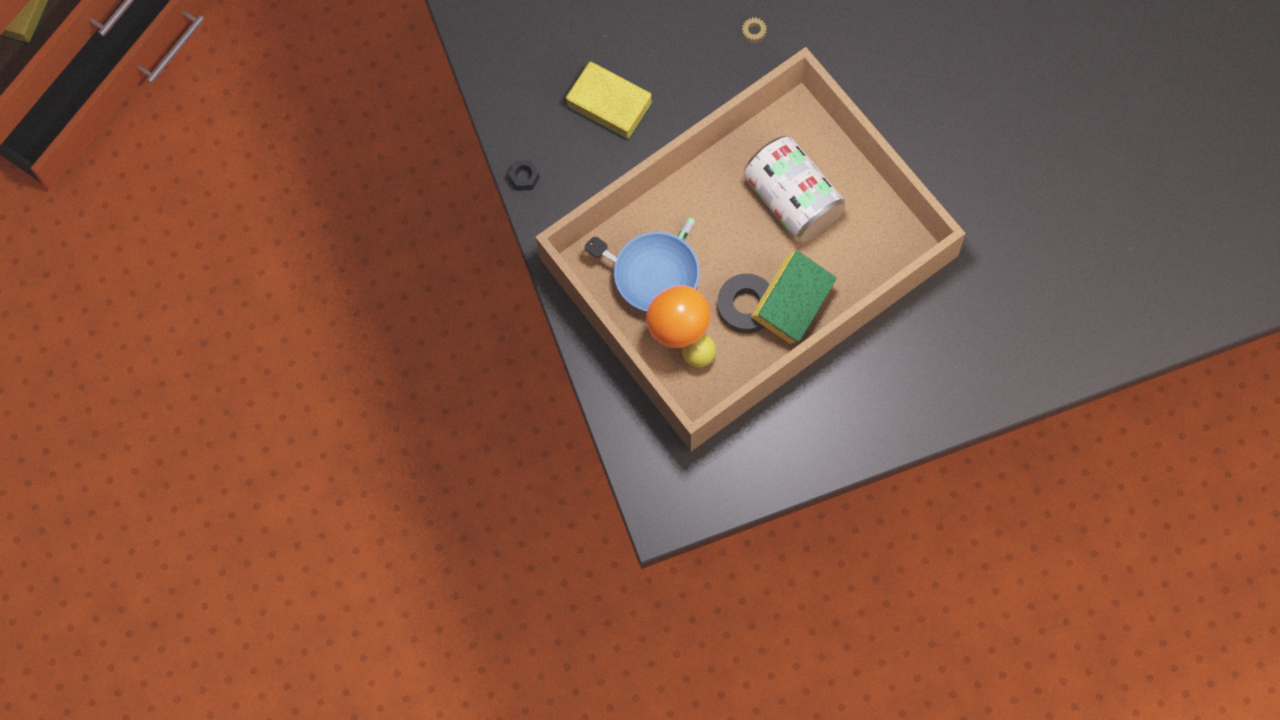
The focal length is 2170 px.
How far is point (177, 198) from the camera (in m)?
3.416
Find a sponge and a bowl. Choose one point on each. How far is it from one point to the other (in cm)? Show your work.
Sponge: at (609, 101), depth ≈ 263.1 cm
Bowl: at (654, 267), depth ≈ 259.1 cm
Difference in the image plane ≈ 21.0 cm
Depth difference = 263.1 - 259.1 = 4.0 cm
Total distance = √(difference in the image plane² + depth difference²) = √(21.0² + 4.0²) = 21.4 cm
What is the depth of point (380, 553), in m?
3.234
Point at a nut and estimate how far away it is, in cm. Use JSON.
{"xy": [522, 167], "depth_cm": 263.2}
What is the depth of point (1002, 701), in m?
3.142
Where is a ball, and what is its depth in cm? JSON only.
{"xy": [700, 354], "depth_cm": 252.2}
